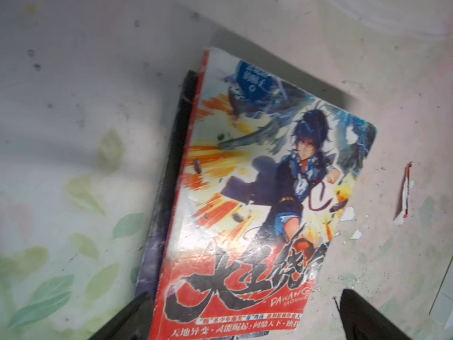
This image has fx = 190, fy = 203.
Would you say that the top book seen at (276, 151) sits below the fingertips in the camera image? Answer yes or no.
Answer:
No.
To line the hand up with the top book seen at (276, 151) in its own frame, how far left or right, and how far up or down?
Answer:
Right: 0.024 m / up: 0.047 m.
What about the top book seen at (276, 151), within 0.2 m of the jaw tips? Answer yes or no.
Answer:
Yes.
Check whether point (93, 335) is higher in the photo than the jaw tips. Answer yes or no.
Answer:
No.
